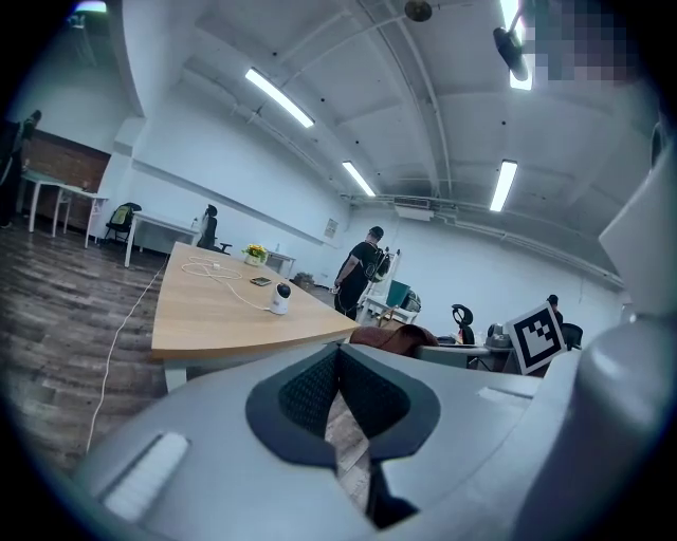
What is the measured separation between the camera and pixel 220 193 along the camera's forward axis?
2499mm

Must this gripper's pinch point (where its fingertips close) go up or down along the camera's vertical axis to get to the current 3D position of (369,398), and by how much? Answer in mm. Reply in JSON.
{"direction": "down", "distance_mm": 24}

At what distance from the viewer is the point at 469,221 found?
121.38 inches

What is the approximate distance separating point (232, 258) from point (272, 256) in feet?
7.549

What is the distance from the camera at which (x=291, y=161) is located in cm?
329.0

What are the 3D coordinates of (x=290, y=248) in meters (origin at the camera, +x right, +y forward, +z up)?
(-1.251, 4.139, 0.498)

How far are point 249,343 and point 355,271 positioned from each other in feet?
5.568

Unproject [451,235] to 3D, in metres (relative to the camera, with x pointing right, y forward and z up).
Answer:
(2.896, 3.539, 0.828)

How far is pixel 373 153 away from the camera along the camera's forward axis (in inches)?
116.12

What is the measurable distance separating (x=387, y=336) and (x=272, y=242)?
3.938 m

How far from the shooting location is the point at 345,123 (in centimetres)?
227.4

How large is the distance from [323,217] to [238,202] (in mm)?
2376

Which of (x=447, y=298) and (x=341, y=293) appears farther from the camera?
(x=447, y=298)

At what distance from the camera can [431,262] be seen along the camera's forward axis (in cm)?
371.9

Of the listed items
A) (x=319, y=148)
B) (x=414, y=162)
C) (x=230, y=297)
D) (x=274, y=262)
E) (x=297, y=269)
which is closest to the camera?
(x=230, y=297)

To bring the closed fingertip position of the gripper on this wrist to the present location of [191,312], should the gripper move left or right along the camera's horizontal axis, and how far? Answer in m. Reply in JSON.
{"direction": "left", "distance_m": 0.408}

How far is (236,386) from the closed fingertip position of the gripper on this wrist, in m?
0.077

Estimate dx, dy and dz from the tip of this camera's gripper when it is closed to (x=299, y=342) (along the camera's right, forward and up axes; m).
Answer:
(-0.126, 0.360, -0.185)

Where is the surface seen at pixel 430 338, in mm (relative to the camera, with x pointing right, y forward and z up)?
(133, 201, -103)

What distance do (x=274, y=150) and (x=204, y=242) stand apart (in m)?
2.411

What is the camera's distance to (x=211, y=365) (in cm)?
27.4

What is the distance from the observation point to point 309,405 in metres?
0.075

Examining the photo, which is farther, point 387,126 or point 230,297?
point 387,126

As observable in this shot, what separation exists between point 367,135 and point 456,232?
3095 millimetres

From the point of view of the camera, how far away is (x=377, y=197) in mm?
4168

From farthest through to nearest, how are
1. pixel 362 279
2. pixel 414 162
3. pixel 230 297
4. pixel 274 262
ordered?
pixel 274 262 > pixel 414 162 > pixel 362 279 > pixel 230 297

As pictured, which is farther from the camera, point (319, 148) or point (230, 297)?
point (319, 148)
